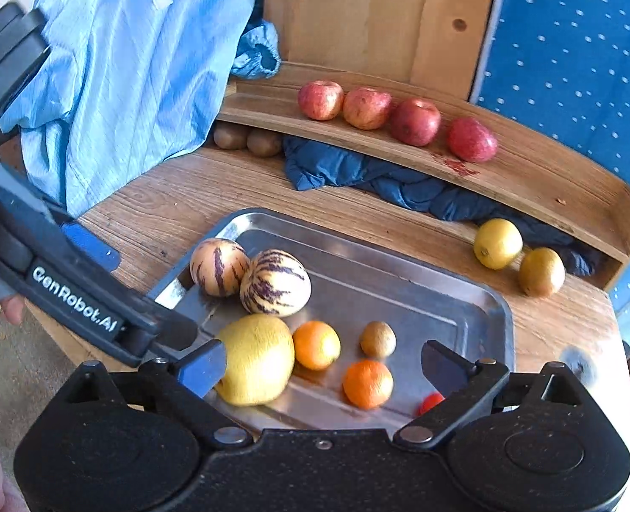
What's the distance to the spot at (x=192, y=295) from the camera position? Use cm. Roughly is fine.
Estimated at 25cm.
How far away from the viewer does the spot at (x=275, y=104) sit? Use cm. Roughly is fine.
It's 44cm away.
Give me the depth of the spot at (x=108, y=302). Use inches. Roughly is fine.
I'd say 3in.
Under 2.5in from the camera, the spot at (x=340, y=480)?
yes
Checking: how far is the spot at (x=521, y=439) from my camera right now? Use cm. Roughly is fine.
5cm.
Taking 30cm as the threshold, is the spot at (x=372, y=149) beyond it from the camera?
yes
